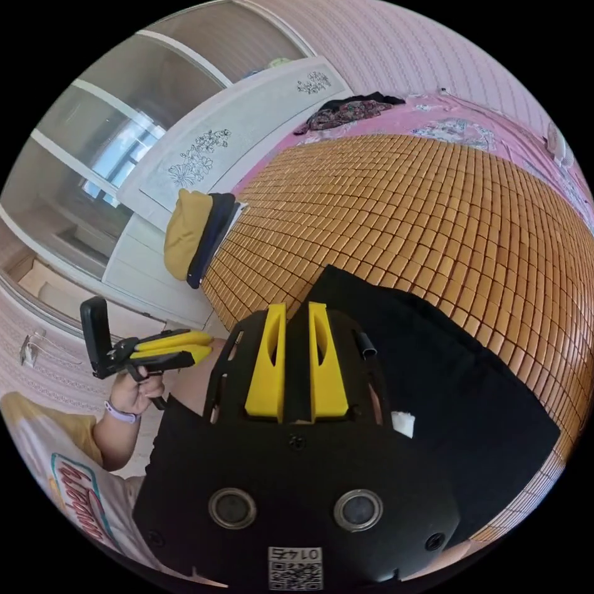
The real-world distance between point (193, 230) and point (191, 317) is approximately 98 cm.
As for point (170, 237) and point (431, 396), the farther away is point (170, 237).
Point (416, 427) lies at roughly 16 cm from the camera.
